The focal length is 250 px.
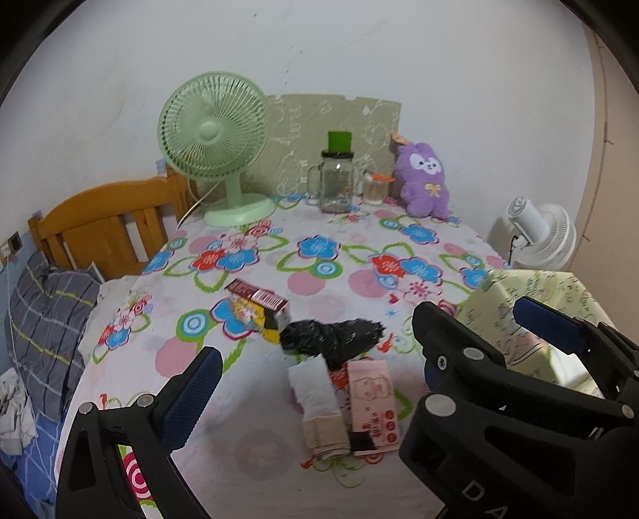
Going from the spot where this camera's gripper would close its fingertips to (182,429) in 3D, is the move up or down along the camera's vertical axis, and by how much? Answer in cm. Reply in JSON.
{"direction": "down", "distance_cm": 2.1}

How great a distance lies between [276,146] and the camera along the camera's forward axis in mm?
565

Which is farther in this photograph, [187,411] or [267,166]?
[267,166]

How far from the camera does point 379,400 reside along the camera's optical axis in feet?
0.640

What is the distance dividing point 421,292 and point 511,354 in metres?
0.182

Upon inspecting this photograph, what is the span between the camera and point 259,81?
1.473ft

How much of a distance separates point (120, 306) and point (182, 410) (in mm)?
332

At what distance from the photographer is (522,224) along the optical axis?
571 mm

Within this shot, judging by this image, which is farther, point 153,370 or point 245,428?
point 153,370

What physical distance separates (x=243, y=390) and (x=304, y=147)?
1.898 ft

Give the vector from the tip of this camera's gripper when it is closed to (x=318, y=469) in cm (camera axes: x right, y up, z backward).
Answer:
(-0.2, -11.7, -2.2)

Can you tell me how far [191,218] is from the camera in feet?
1.750

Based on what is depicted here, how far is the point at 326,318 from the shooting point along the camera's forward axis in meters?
0.288

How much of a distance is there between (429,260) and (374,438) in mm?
316

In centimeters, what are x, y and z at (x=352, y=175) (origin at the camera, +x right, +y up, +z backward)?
(6.6, 22.6, -50.2)

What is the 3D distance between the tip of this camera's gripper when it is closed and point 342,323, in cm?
12.3

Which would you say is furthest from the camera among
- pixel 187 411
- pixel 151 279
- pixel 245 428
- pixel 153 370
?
pixel 151 279

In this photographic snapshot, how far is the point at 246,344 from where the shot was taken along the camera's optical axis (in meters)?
0.255

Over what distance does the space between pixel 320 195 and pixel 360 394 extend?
438 mm

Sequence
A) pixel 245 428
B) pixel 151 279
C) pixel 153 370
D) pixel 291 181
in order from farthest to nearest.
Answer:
pixel 291 181 > pixel 151 279 > pixel 153 370 > pixel 245 428

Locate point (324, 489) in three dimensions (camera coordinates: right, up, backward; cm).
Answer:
(0.2, -16.2, -13.8)

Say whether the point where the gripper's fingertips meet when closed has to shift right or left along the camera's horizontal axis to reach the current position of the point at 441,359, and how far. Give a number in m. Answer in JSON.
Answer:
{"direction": "right", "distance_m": 0.040}

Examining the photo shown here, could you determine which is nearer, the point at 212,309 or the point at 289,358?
the point at 289,358

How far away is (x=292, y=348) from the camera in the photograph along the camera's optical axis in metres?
0.228

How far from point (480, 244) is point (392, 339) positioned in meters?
0.369

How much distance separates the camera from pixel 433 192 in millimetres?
524

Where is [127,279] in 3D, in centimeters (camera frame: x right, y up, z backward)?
(-47.8, 0.0, -46.4)
